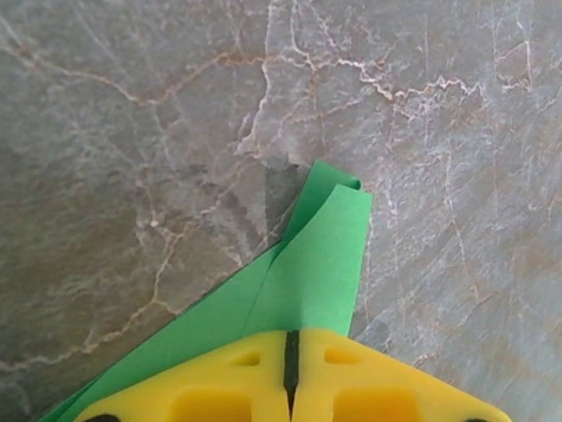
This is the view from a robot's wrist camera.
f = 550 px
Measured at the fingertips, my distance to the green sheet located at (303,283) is 15 mm.
